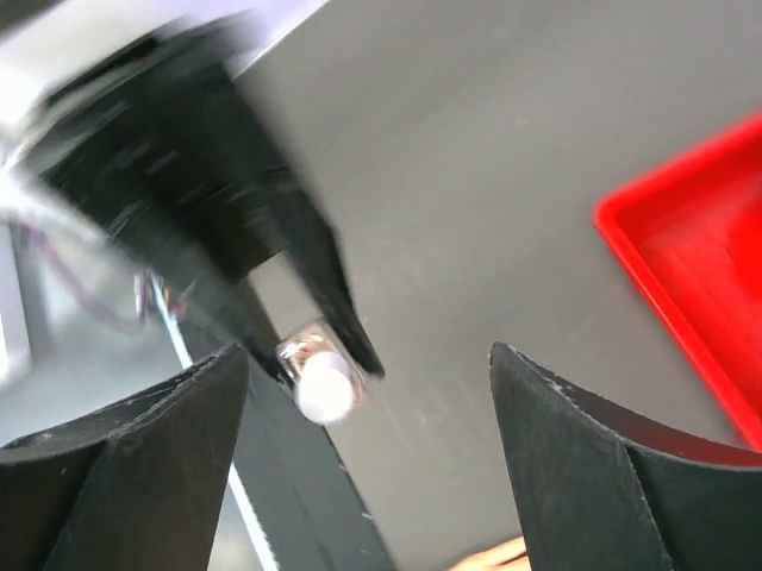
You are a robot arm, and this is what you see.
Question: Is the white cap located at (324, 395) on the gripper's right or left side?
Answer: left

